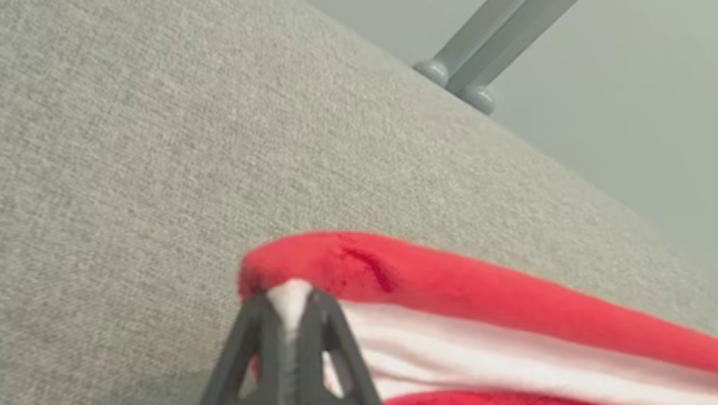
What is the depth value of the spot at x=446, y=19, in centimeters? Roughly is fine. 62cm
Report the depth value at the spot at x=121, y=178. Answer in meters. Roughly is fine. 0.16m
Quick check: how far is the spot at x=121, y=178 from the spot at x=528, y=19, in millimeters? 528mm
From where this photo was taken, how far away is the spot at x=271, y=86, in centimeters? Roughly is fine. 23cm
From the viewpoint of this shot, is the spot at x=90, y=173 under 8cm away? no
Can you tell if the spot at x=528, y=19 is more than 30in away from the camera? no
